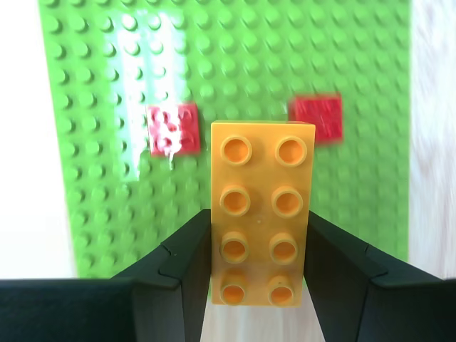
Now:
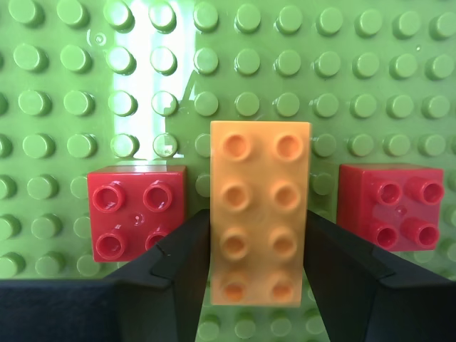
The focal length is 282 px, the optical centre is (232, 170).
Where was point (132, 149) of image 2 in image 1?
[165, 97]
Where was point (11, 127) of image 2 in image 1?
[96, 89]
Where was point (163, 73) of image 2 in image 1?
[180, 52]
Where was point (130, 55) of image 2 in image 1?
[161, 43]
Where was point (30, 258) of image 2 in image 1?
[108, 167]
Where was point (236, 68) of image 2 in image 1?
[221, 47]
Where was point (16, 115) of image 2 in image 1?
[98, 81]
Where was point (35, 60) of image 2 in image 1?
[110, 49]
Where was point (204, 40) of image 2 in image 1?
[202, 33]
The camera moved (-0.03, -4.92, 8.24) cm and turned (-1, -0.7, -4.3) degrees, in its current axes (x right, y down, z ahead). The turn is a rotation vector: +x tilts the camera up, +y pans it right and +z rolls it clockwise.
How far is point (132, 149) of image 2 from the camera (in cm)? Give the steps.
Match in image 1: (165, 97)
Lens distortion: small
With the camera's turn undone = (165, 97) rotated by (1, 0.7, 4.3) degrees = (174, 87)
Disparity in y = 87 - 149 = -62 px
Pixels from centre = 87 - 170 = -83 px
Depth = (focal length * move down - pixels from centre * move ahead) / disparity = (282 * (-4.92) - (-83) * 8.24) / (-62) = (-1387.44 - (-683.92)) / (-62) = -703.52 / (-62) = 11.3 cm
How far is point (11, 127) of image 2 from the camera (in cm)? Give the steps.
Match in image 1: (96, 89)
Lens distortion: small
With the camera's turn undone = (96, 89) rotated by (1, 0.7, 4.3) degrees = (106, 74)
Disparity in x = 106 - 11 = 95 px
Pixels from centre = 106 - 232 = -126 px
Depth = (focal length * move right - pixels from centre * move ahead) / disparity = (282 * (-0.03) - (-126) * 8.24) / 95 = (-8.46 - (-1038.24)) / 95 = 1029.78 / 95 = 10.8 cm
